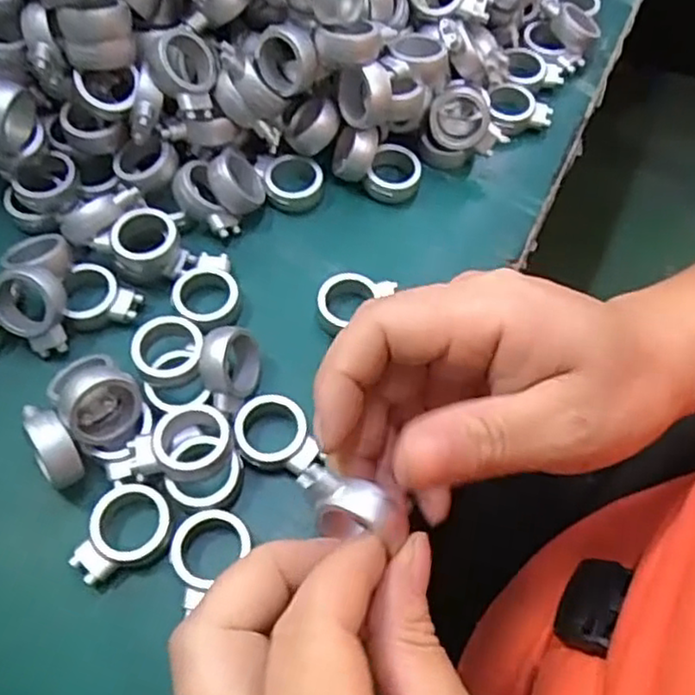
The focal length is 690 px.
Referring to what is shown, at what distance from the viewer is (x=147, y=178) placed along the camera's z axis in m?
0.28

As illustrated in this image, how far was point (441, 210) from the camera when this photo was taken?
1.022ft

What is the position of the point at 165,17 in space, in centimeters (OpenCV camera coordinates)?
(-7.7, -14.0, 29.2)

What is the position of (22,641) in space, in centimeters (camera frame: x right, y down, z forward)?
(-10.5, 9.5, 22.2)

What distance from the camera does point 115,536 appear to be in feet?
0.74

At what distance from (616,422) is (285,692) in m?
0.12

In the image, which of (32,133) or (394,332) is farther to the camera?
(32,133)

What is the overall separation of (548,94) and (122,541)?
0.28 m

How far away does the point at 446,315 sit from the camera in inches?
7.61

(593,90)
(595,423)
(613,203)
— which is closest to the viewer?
(595,423)

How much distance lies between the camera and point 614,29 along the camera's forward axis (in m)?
0.36

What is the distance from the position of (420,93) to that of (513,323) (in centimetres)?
14.0

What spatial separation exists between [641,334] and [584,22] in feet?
0.70

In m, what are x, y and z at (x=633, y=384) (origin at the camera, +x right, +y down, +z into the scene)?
(0.084, 0.011, 0.201)

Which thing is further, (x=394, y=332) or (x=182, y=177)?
(x=182, y=177)

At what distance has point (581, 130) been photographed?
337mm

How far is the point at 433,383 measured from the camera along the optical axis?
21.3cm

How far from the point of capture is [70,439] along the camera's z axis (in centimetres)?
22.7

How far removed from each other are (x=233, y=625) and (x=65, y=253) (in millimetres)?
169

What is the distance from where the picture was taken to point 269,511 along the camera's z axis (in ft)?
0.79

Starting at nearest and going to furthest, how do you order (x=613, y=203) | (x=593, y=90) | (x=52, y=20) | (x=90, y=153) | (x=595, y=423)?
1. (x=595, y=423)
2. (x=52, y=20)
3. (x=90, y=153)
4. (x=593, y=90)
5. (x=613, y=203)

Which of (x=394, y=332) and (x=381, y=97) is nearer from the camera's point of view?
(x=394, y=332)

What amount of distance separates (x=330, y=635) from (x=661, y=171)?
1.30 meters
